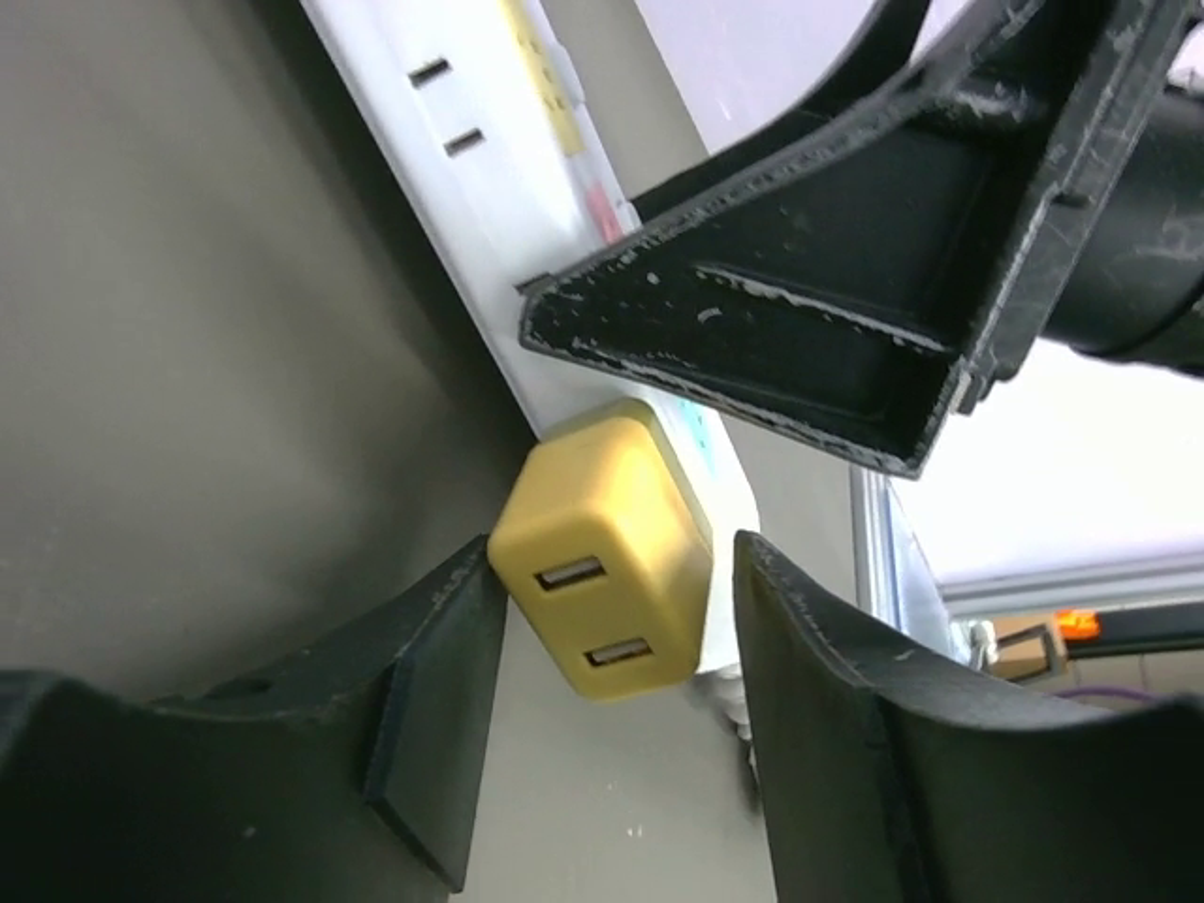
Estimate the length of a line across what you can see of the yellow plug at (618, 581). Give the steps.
Actual size ≈ 5.3 cm
Edge pixels: (547, 439), (670, 684)
Size in pixels = sqrt((670 - 547)^2 + (684 - 439)^2) = 274 px
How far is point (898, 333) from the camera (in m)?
0.13
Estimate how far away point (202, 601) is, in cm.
10.8
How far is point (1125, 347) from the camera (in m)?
0.16
